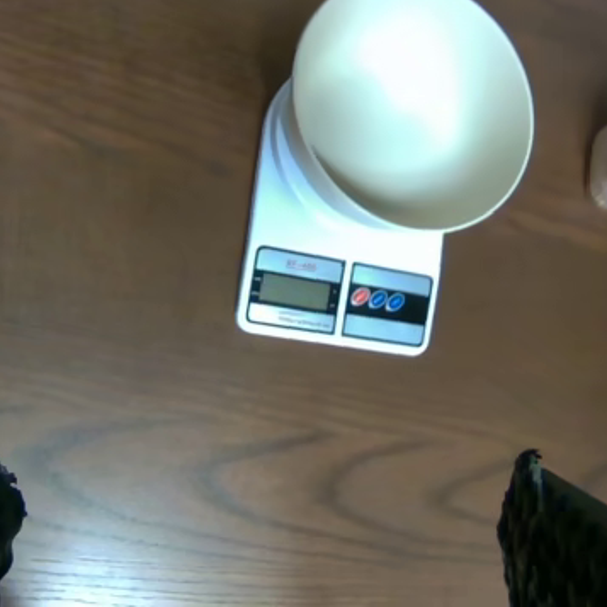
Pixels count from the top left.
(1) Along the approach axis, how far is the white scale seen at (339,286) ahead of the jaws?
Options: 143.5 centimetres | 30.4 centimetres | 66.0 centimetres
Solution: 30.4 centimetres
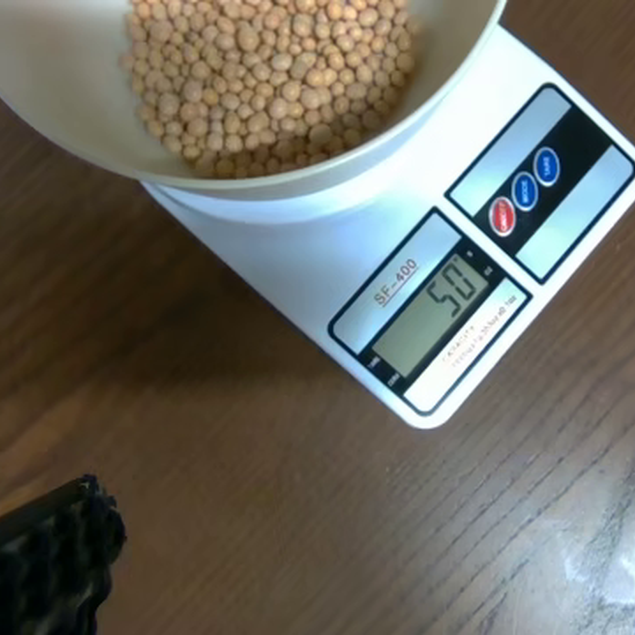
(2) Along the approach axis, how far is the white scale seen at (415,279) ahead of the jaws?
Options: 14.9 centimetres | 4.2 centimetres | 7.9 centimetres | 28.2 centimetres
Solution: 14.9 centimetres
